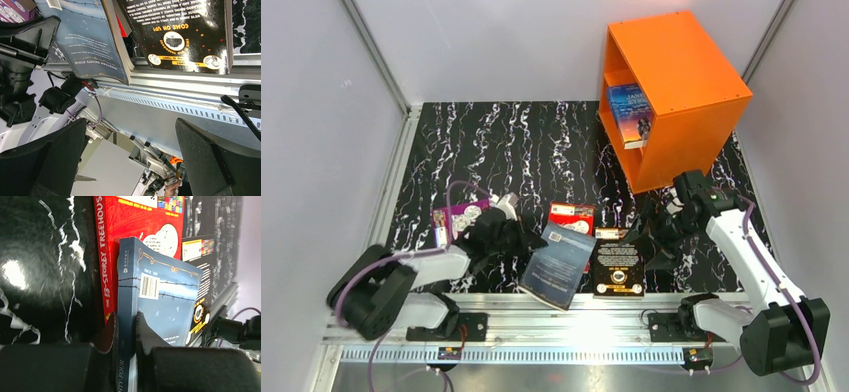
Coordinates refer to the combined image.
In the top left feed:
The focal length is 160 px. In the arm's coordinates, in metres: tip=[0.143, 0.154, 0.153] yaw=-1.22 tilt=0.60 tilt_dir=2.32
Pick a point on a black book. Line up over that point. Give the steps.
Black book: pixel (183, 33)
Spot straight below the gripper: (183, 40)
Gap right in the picture ≈ -0.003 m
Gap up in the picture ≈ 0.009 m
Picture right, in the arm's axes = (cos(yaw), sin(yaw)) = (cos(-1.22), sin(-1.22)) = (0.344, -0.939)
Picture up, in the arm's axes = (-sin(yaw), cos(yaw)) = (0.939, 0.344)
Move = gap right × picture right + gap up × picture up = -0.003 × (0.344, -0.939) + 0.009 × (0.939, 0.344) = (0.007, 0.006) m
Goal = tip + move = (0.143, 0.154) + (0.007, 0.006) = (0.150, 0.160) m
Length of the move = √(0.007² + 0.006²) = 0.009 m
Lined up to begin with (within 0.02 m)? 0.009 < 0.02, so yes
